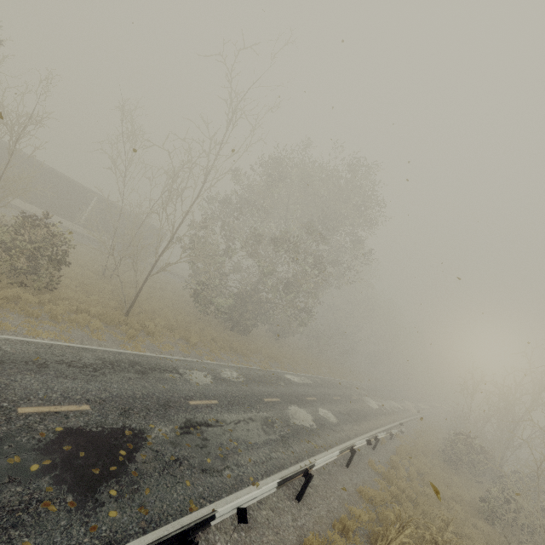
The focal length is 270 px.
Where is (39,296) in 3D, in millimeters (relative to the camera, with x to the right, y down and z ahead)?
(-10296, 1073, 12047)

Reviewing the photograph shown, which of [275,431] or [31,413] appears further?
[275,431]

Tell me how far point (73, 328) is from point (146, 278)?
507 centimetres

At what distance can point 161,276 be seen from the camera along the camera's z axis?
34938mm

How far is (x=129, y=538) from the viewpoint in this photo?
498 centimetres

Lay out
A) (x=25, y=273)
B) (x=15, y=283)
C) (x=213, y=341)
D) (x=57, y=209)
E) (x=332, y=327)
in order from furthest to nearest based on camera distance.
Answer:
(x=332, y=327)
(x=57, y=209)
(x=213, y=341)
(x=25, y=273)
(x=15, y=283)

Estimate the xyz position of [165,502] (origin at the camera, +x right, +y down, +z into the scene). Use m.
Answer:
(-2.34, 5.05, 5.98)

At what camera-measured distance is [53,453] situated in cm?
561

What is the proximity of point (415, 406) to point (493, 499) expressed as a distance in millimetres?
32914

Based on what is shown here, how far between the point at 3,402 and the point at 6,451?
1441mm

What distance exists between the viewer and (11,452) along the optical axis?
5.20 m

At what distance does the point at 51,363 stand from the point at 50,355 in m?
0.49

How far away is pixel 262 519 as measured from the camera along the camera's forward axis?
7.20 m

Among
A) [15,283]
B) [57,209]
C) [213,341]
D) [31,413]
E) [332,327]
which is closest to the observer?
[31,413]

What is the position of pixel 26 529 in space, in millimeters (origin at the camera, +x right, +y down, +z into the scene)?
(-3877, 4052, 4301)

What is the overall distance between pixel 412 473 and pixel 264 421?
983 centimetres

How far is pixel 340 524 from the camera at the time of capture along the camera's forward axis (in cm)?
834

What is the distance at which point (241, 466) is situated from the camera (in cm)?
841

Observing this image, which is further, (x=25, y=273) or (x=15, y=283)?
(x=25, y=273)

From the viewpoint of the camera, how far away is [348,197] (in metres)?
22.6

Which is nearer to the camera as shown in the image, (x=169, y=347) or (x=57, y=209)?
(x=169, y=347)
